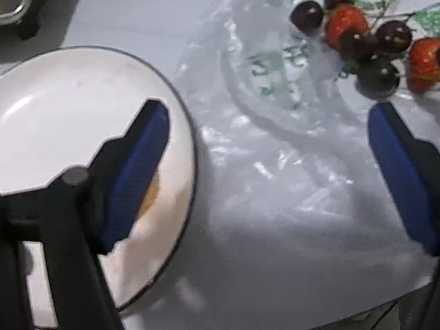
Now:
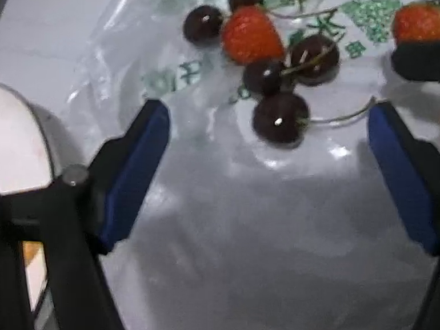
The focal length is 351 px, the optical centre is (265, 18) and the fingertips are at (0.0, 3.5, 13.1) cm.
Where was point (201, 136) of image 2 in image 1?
[306, 104]
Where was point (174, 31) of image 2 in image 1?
[278, 20]
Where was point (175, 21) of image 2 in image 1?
[279, 13]
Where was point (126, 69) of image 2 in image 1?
[240, 48]
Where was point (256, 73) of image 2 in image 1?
[353, 58]
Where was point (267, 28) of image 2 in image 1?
[364, 22]
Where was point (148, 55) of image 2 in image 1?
[255, 39]
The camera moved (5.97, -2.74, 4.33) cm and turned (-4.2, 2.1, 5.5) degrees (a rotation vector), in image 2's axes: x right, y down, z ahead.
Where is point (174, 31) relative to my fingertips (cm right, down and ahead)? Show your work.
Match in image 1: (278, 20)
Lens distortion: small
With the camera's turn undone = (278, 20) rotated by (4.2, -2.1, -5.5) degrees = (264, -6)
Disparity in x = 264 - 174 = 90 px
Pixels from centre = 264 - 265 = -1 px
Depth = (focal length * move right - pixels from centre * move ahead) / disparity = (351 * 5.97 - (-1) * 4.33) / 90 = (2095.47 - (-4.33)) / 90 = 2099.8 / 90 = 23.3 cm
Right of the camera ≈ -6.2 cm
Down from the camera ≈ 0.9 cm
From the fingertips = (right, down, depth) - fingertips = (-6.2, 0.9, 23.3) - (0.0, 3.5, 13.1) = (-6.2, -2.6, 10.2) cm
Would the fingertips close on that exact spot? no
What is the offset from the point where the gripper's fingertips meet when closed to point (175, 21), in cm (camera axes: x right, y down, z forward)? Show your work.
Match in image 1: (279, 13)
Lens distortion: small
With the camera's turn undone = (279, 13) rotated by (4.2, -2.1, -5.5) degrees = (264, -13)
Disparity in x = 264 - 175 = 89 px
Pixels from centre = 264 - 265 = -1 px
Depth = (focal length * move right - pixels from centre * move ahead) / disparity = (351 * 5.97 - (-1) * 4.33) / 89 = (2095.47 - (-4.33)) / 89 = 2099.8 / 89 = 23.6 cm
Right of the camera ≈ -6.2 cm
Down from the camera ≈ 0.3 cm
From the fingertips = (right, down, depth) - fingertips = (-6.2, 0.3, 23.6) - (0.0, 3.5, 13.1) = (-6.2, -3.2, 10.5) cm
Would the fingertips close on that exact spot? no
